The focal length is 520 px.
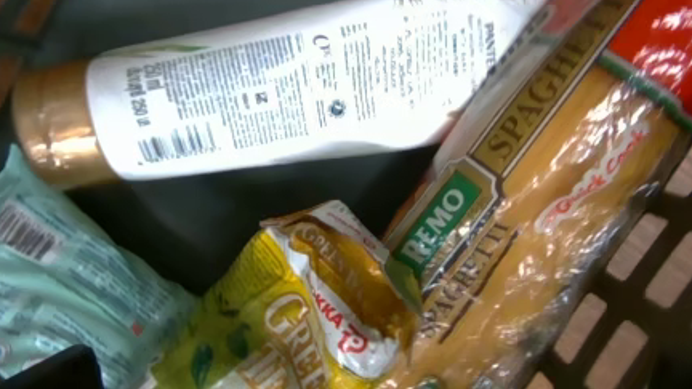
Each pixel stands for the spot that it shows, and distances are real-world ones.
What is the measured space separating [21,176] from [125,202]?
41 millimetres

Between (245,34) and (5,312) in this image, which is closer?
(245,34)

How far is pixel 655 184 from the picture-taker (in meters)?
0.179

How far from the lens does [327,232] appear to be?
0.178m

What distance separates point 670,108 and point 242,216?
0.173 meters

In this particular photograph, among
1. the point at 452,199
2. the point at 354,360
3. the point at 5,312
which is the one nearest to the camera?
the point at 354,360

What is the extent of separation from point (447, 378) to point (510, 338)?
1.11 inches

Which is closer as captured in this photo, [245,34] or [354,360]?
[354,360]

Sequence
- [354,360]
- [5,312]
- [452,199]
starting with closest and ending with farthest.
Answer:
[354,360] → [452,199] → [5,312]

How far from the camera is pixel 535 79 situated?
0.178 meters

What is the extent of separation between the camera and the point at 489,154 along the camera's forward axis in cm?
18.2

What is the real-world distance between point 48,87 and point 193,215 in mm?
78

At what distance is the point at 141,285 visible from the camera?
8.54 inches

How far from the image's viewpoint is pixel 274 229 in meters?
0.182

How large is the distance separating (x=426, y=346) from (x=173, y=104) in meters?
0.127

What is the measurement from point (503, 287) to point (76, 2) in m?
0.202

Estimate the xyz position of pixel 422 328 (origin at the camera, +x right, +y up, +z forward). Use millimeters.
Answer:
(29, -50, 194)

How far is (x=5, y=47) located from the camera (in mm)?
195

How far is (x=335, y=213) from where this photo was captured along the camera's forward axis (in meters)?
0.186

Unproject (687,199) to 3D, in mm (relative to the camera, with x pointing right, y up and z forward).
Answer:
(115, -2, 169)

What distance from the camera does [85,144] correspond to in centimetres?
18.5

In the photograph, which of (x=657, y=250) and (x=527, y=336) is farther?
(x=527, y=336)

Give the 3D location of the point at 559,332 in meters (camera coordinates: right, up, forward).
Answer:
(0.083, -0.053, 0.197)
